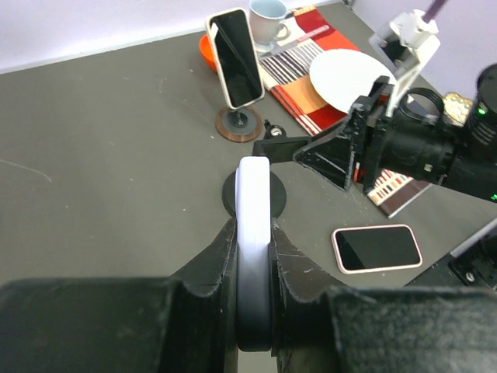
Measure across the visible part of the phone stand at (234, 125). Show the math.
Real size ≈ 9.3 cm
Endpoints: (215, 125), (262, 125)
Size in the image = 262 - 215 = 47 px
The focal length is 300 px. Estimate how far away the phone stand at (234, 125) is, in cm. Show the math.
Depth = focal length * real size / size in the image = 300 * 9.3 / 47 = 59.4 cm
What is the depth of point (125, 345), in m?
0.03
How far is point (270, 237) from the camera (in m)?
0.11
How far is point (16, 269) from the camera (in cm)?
42.2
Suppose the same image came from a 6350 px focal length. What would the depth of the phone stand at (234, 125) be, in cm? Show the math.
Depth = focal length * real size / size in the image = 6350 * 9.3 / 47 = 1256.5 cm
